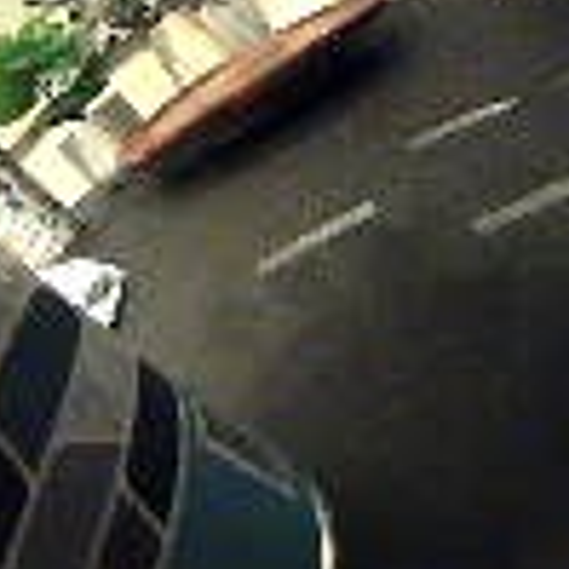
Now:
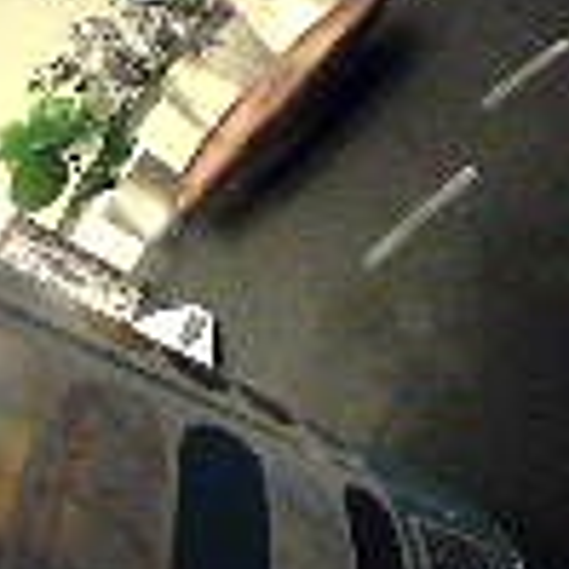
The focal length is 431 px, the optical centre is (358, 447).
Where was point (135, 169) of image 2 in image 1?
[101, 109]
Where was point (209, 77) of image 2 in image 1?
[200, 37]
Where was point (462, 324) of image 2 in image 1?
[338, 339]
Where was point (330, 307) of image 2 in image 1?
[233, 294]
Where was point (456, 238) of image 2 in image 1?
[362, 254]
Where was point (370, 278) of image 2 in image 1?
[275, 275]
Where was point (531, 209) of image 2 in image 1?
[433, 244]
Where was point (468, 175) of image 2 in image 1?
[391, 197]
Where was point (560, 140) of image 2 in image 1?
[484, 184]
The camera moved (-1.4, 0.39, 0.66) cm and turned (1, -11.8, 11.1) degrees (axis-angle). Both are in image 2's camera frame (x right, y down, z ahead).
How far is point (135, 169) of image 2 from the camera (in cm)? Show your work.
Match in image 1: (101, 109)
Lens distortion: too large to triangulate
Estimated depth ≈ 37.9 cm
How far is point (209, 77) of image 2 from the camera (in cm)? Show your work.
Match in image 1: (200, 37)
Lens distortion: too large to triangulate
Estimated depth ≈ 35.0 cm
